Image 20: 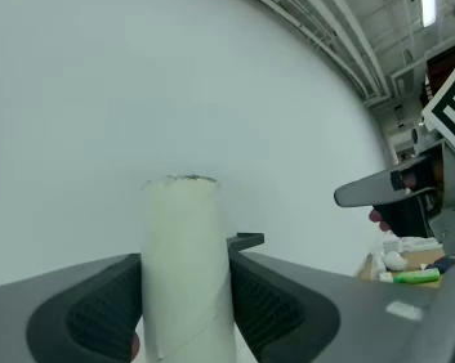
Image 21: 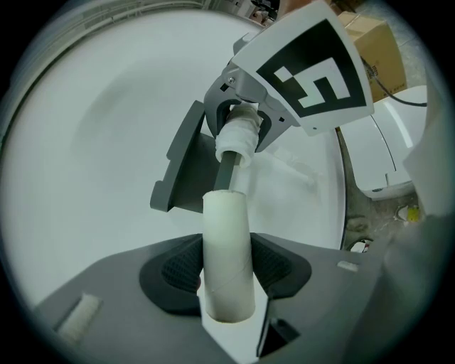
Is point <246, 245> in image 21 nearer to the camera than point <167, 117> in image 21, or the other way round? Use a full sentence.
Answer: Looking at point <167, 117> in image 21 and point <246, 245> in image 21, the camera sits closer to point <246, 245> in image 21.
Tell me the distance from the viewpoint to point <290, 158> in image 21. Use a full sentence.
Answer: The z-distance from the camera to point <290, 158> in image 21 is 0.333 m.
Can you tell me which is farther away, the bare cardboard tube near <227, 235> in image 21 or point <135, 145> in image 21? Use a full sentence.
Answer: From the camera's viewpoint, the farther of the bare cardboard tube near <227, 235> in image 21 and point <135, 145> in image 21 is point <135, 145> in image 21.
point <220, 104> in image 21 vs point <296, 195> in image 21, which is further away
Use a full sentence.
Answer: When point <220, 104> in image 21 and point <296, 195> in image 21 are compared by camera distance, the farther is point <296, 195> in image 21.
